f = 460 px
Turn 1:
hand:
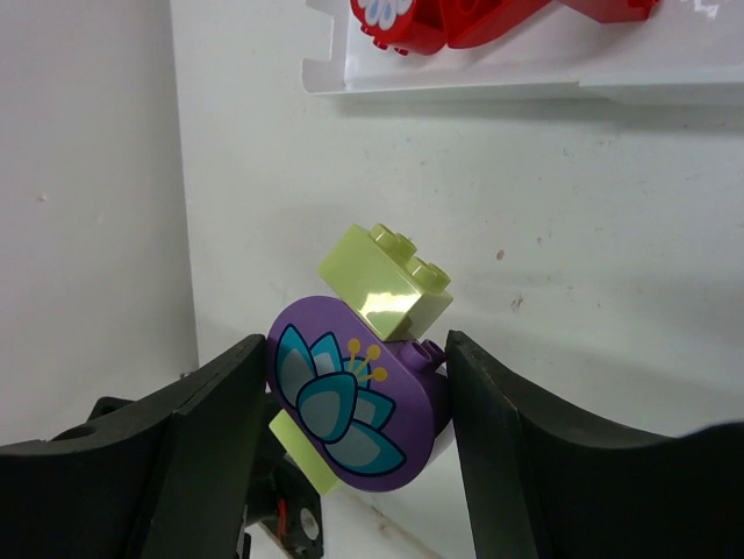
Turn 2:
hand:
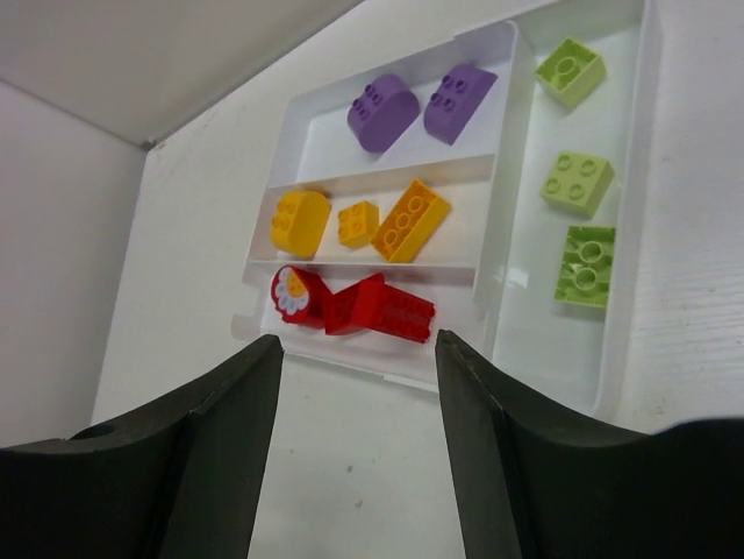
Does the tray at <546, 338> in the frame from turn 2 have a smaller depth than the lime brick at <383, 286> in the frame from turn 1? Nope
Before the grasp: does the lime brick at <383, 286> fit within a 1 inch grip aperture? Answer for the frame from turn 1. Nope
